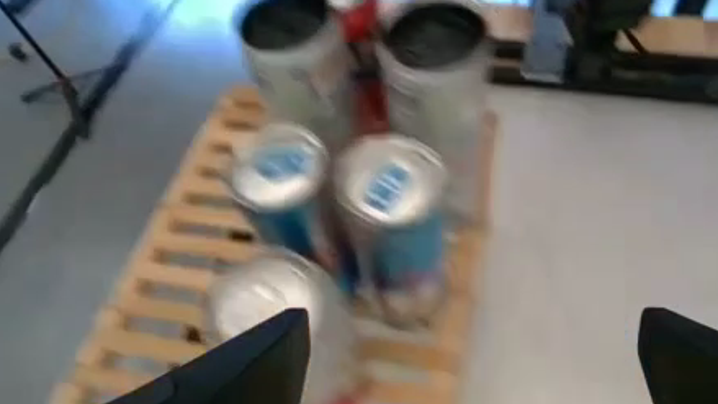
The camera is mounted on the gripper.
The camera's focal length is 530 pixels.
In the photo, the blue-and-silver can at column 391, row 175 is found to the left of the gripper.
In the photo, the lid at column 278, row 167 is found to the left of the gripper.
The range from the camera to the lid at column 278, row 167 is 26 centimeters.
